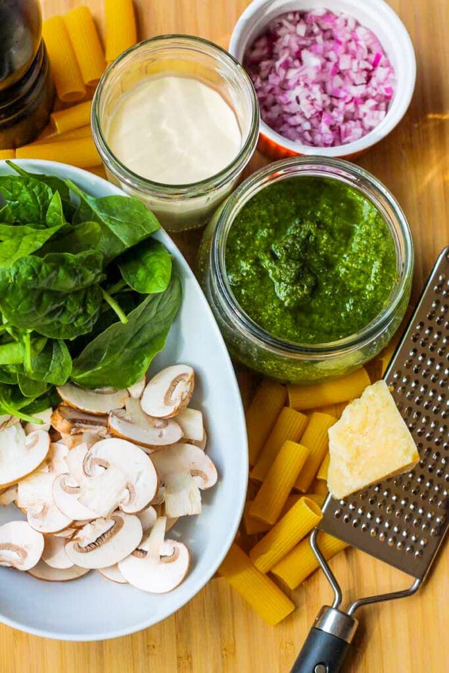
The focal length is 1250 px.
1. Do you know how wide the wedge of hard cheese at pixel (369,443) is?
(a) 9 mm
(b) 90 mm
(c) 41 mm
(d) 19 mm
(c)
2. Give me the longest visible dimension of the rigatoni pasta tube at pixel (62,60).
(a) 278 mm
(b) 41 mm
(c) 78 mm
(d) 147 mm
(b)
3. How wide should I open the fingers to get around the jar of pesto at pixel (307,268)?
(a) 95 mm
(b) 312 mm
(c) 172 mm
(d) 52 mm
(a)
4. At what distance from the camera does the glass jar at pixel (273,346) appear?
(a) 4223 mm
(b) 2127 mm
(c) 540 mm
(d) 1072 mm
(c)
